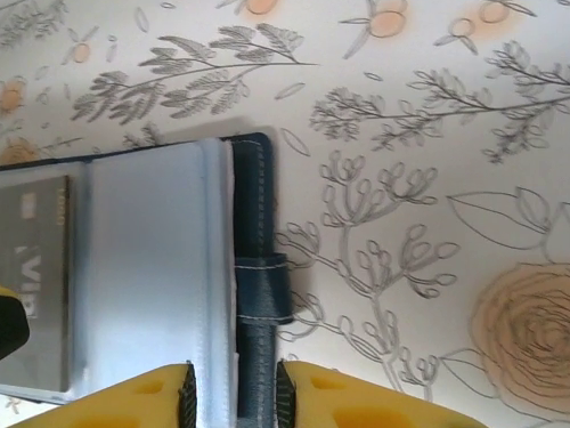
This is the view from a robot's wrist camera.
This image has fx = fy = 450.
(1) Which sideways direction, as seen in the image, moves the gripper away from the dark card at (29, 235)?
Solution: right
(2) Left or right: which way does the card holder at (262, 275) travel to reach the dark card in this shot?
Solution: left
